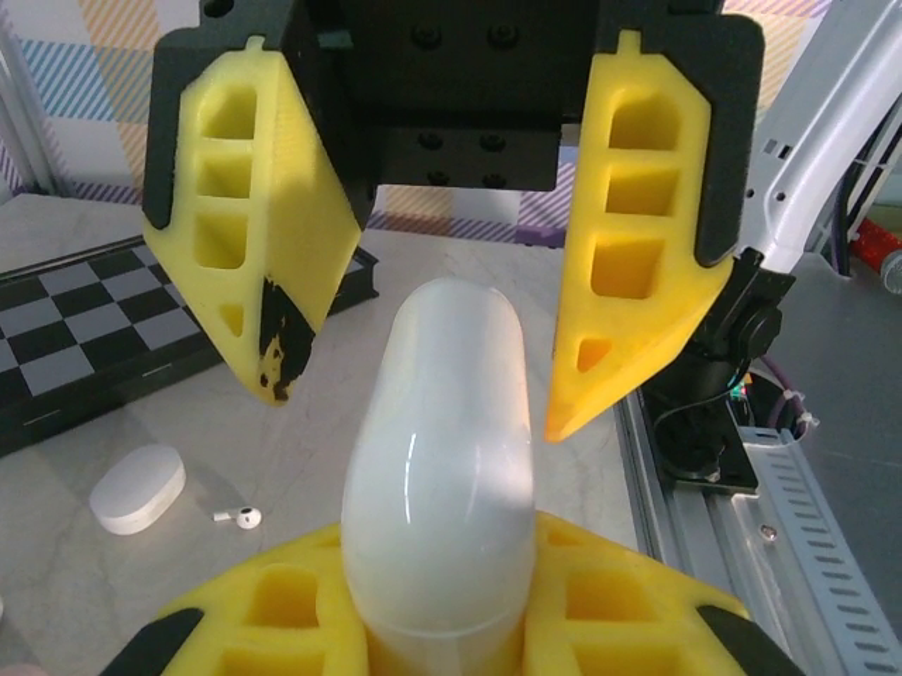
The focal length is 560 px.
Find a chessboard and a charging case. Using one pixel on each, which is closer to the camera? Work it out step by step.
Chessboard: pixel (99, 330), depth ~ 43.4 cm
Charging case: pixel (145, 482), depth ~ 34.7 cm
Depths: 34.7 < 43.4
Answer: charging case
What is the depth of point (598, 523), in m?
0.373
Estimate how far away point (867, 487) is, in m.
0.412
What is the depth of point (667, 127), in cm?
8.9
